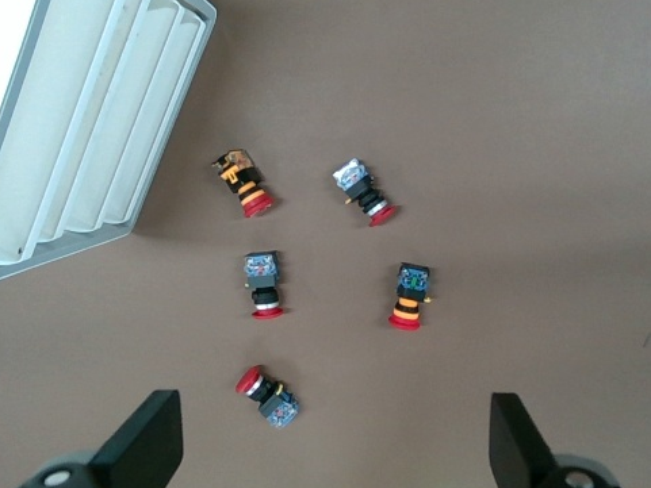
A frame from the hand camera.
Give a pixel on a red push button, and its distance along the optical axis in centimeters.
<267, 396>, 66.9 cm

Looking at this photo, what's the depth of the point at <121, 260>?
67.4 cm

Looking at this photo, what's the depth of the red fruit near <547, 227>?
no red fruit in view

